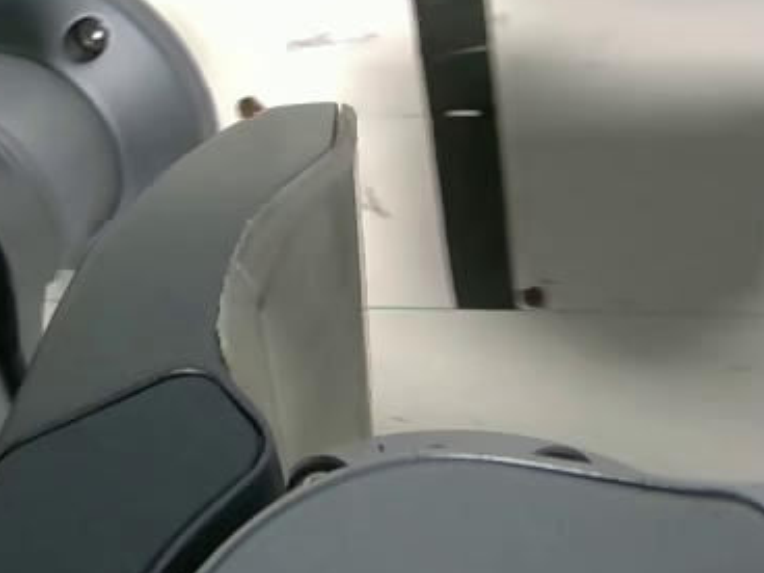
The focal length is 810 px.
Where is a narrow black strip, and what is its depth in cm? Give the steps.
Location: (449, 40)
Opposite edges: (420, 57), (488, 49)
Apparent size = sqrt((488 - 420)^2 + (57 - 49)^2) = 68 px
True size ≈ 1.8 cm
Depth = focal length * true size / apparent size = 810 * 1.8 / 68 = 21.4 cm
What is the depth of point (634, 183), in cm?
22.5
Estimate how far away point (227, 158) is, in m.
0.103
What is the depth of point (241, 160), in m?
0.102
